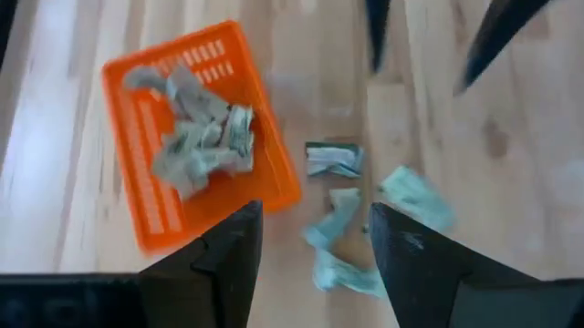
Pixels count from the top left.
| closer to viewer pixel (126, 117) vs pixel (37, 83) | pixel (126, 117) |
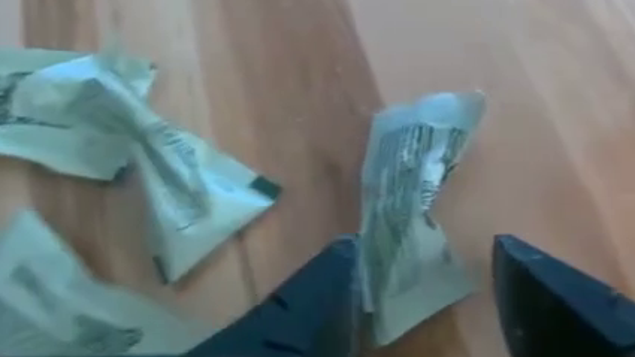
| closer to viewer pixel (103, 289) vs pixel (118, 12) | pixel (103, 289) |
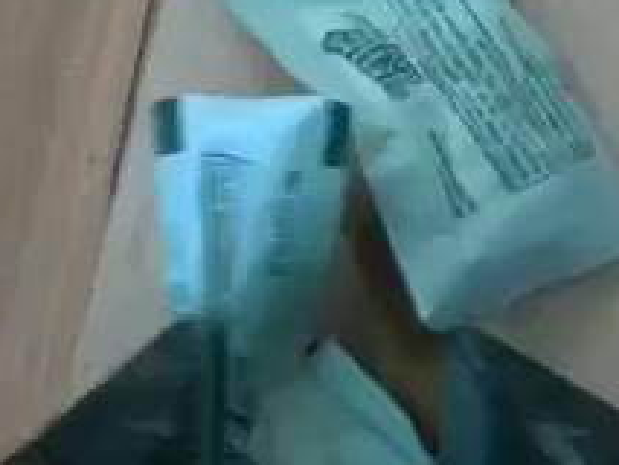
| closer to viewer pixel (576, 56) vs pixel (175, 417) | pixel (175, 417) |
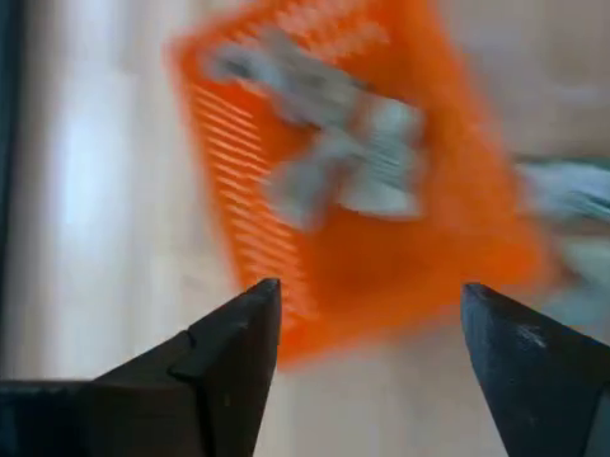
| closer to viewer pixel (66, 141) vs pixel (294, 139) | pixel (294, 139) |
